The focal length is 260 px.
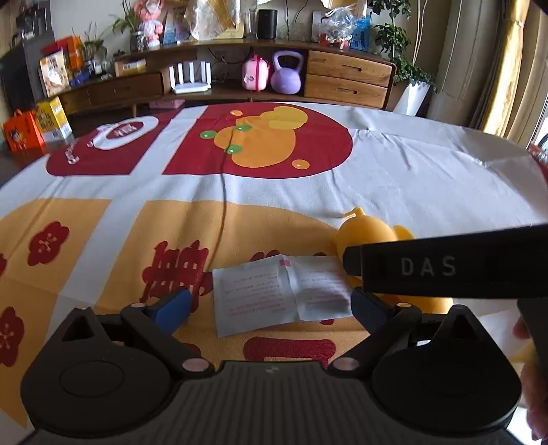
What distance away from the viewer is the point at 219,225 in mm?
193

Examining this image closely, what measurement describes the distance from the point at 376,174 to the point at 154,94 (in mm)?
1502

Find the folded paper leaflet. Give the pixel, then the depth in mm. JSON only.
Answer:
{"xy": [280, 291], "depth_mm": 152}

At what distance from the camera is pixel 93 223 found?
0.187 meters

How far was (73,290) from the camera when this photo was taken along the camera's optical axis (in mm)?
141

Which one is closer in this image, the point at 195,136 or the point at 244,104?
the point at 195,136

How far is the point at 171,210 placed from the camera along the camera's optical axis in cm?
20.2

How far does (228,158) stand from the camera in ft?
0.846

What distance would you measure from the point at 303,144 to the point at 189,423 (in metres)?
0.287

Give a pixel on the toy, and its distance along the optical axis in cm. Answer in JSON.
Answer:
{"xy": [368, 233], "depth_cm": 15.4}

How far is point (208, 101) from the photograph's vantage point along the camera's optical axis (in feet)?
4.813

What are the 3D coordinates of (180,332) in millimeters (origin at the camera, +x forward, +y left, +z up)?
(131, 52, -60)

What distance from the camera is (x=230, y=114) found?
33.9 centimetres

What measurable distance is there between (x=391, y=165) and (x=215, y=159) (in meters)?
0.201

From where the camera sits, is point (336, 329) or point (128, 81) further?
point (128, 81)

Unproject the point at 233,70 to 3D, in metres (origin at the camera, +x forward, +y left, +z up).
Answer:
(1.437, 0.246, 1.024)

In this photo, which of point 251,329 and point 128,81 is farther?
point 128,81

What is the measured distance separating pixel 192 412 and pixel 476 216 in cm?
31.1

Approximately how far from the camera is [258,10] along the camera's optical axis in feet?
3.636
